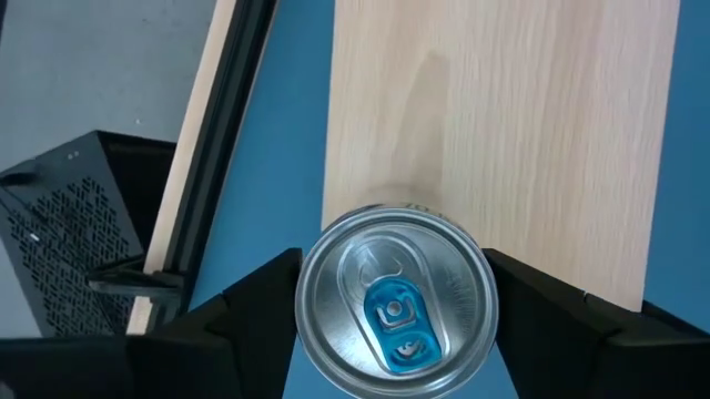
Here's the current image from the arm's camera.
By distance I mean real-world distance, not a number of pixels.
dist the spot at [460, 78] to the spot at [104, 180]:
598 mm
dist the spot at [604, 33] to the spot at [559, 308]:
211 mm
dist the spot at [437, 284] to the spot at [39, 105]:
1583 mm
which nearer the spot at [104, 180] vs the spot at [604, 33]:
the spot at [604, 33]
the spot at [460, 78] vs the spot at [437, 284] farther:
the spot at [460, 78]
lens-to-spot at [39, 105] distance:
1187 mm
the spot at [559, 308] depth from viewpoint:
69 mm
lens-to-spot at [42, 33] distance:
1169 mm
